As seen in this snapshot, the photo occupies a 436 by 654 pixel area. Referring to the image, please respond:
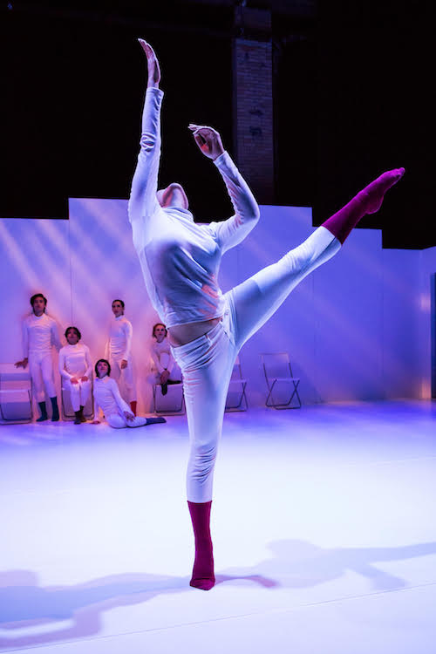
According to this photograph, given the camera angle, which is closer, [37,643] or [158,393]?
[37,643]

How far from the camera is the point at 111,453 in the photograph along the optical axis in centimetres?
470

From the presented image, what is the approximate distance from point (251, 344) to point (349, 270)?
1937 millimetres

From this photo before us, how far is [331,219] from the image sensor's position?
2162 mm

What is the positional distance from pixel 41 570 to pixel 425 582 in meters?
1.57

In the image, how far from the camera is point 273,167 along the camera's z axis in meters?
9.11

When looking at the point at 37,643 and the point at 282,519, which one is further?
the point at 282,519

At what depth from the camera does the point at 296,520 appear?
2.85 meters

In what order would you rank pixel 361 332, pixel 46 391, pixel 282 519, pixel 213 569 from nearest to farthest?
pixel 213 569 < pixel 282 519 < pixel 46 391 < pixel 361 332

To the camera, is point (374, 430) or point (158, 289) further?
point (374, 430)

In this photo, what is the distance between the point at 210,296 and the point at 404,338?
23.3 feet

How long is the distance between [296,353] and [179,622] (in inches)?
245

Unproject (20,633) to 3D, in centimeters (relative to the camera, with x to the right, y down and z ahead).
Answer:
(-65, 101, 176)

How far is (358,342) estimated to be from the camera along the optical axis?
8.13 m

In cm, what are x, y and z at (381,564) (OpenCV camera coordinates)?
(68, 99, 224)

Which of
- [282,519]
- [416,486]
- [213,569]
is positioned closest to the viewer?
[213,569]

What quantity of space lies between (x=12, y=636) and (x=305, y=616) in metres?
0.97

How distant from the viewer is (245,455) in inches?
177

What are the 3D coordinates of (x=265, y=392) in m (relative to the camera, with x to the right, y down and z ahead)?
(0.68, 0.95, 7.71)

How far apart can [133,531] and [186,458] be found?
5.63 feet

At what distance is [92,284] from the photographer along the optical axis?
7.11 metres

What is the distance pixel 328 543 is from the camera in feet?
8.22

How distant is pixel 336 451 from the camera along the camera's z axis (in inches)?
180
